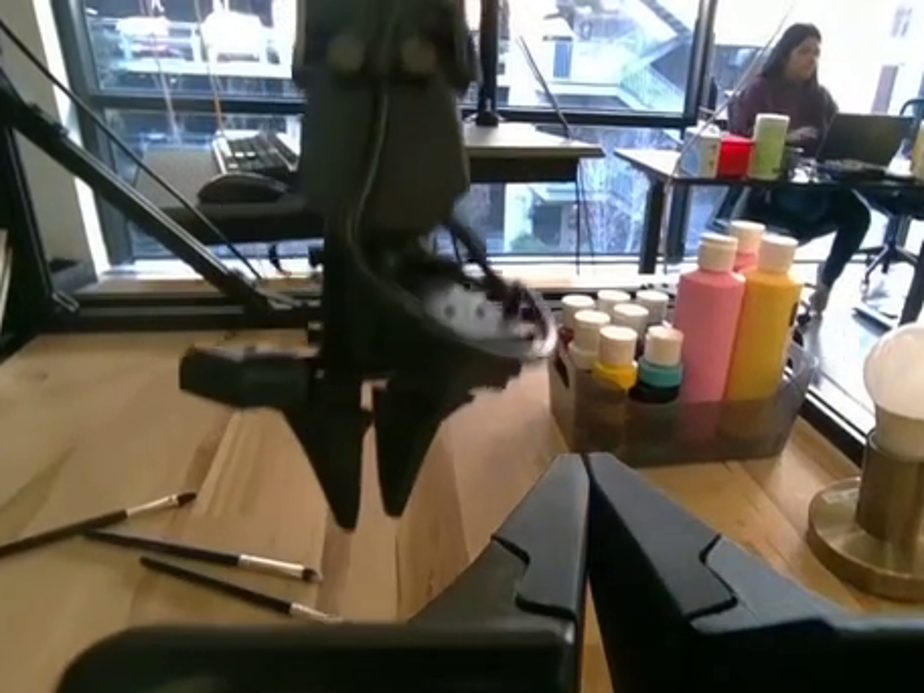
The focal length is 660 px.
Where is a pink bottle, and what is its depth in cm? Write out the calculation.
Location: (710, 292)
Edges: (690, 401), (720, 237)
Apparent size = √((720 − 690)² + (401 − 237)²) = 167 px
True size ≈ 12.6 cm
Depth = focal length × true size / apparent size = 660 × 12.6 / 167 = 49.8 cm
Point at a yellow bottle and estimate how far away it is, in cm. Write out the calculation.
Location: (773, 290)
Edges: (753, 398), (780, 236)
Apparent size = √((780 − 753)² + (398 − 236)²) = 164 px
True size ≈ 12.7 cm
Depth = focal length × true size / apparent size = 660 × 12.7 / 164 = 51.1 cm
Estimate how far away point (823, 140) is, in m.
2.520
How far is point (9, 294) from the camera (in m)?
0.635
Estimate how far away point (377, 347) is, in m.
0.313
